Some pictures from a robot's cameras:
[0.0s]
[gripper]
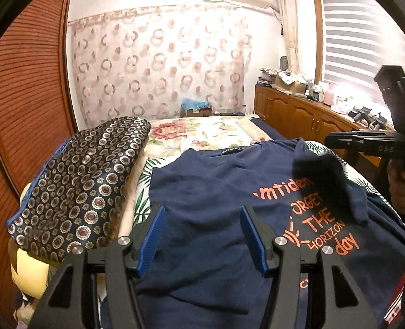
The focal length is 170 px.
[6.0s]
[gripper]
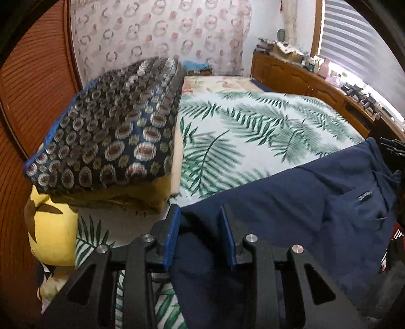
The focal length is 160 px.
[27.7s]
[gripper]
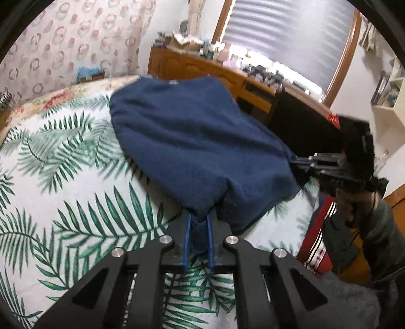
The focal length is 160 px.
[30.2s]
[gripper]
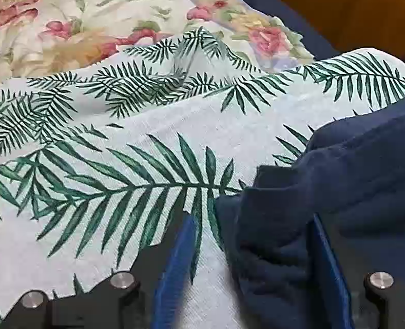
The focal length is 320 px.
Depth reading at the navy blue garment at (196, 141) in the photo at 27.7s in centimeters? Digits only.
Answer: 20
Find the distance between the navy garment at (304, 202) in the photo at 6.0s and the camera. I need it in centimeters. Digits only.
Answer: 14
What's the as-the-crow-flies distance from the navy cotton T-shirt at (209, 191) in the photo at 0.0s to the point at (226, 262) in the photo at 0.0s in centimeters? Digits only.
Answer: 11
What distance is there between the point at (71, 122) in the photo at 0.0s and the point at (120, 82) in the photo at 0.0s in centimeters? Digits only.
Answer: 98
